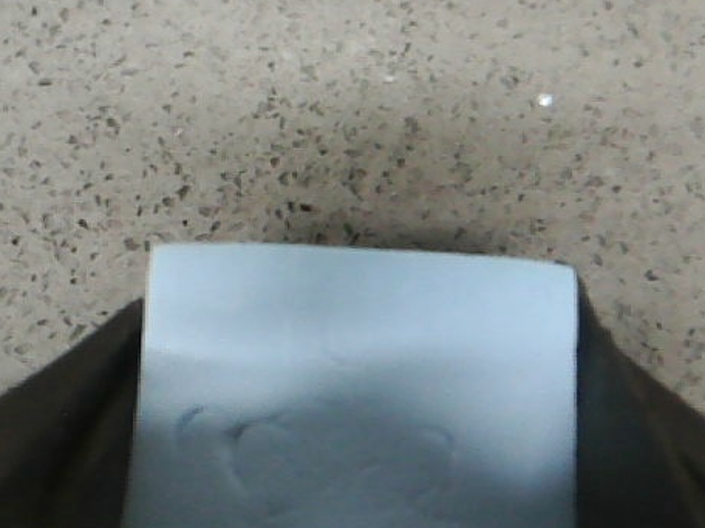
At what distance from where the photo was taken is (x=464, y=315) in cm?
10.3

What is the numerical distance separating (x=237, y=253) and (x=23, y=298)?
0.077 m

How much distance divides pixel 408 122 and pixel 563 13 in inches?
1.81

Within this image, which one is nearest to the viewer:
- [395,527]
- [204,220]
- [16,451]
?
[16,451]

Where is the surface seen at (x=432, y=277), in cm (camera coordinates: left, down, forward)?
(-1.1, 0.2, 10.4)

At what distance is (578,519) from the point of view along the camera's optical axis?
0.100m

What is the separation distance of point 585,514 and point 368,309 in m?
0.037

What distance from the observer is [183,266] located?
0.103 m

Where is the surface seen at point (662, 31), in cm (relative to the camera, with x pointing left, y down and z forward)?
(-7.3, -5.4, 17.3)

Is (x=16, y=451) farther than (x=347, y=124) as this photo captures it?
No

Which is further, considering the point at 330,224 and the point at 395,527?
the point at 330,224

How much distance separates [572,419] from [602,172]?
81 millimetres

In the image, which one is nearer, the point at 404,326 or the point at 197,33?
the point at 404,326

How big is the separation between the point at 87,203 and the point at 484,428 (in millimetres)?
102

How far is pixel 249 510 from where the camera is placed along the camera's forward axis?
0.098 metres

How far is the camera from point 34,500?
7.8 cm

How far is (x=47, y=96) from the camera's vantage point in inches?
6.53

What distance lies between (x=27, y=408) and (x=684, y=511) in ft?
0.224

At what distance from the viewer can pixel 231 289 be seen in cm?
10.2

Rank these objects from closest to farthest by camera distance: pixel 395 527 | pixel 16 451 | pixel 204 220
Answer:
pixel 16 451
pixel 395 527
pixel 204 220

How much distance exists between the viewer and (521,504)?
100 mm

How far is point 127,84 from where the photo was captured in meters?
0.167

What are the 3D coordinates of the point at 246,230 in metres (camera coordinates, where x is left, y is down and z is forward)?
(0.023, -0.007, 0.163)
